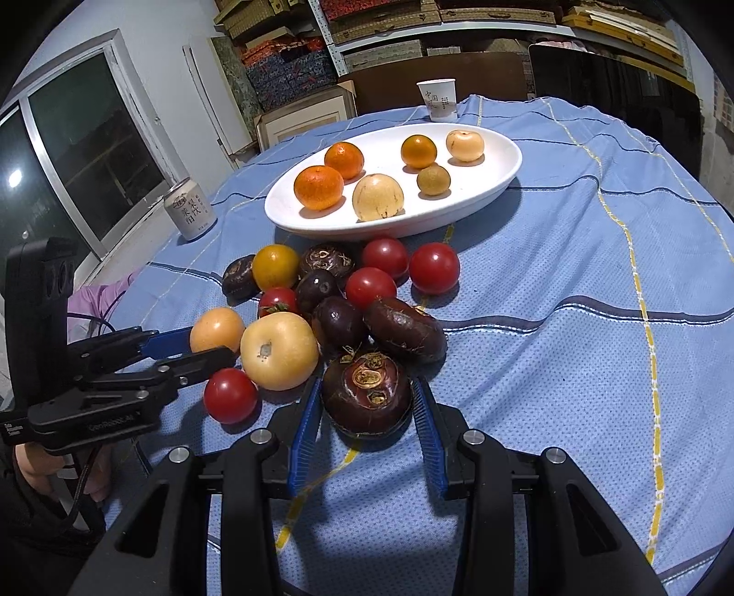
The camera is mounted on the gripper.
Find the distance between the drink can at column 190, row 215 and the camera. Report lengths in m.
The camera is 0.340 m from the drink can at column 190, row 215.
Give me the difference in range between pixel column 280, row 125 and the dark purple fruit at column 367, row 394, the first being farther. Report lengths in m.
by 1.166 m
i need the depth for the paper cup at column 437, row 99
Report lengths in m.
Depth: 0.390 m.
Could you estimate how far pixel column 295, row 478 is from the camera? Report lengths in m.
The depth is 0.066 m.
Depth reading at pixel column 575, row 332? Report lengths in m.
Depth: 0.117 m.
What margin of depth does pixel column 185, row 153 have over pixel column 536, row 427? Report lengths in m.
0.947 m farther.
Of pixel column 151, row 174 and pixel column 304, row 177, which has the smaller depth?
Pixel column 304, row 177, it seems.
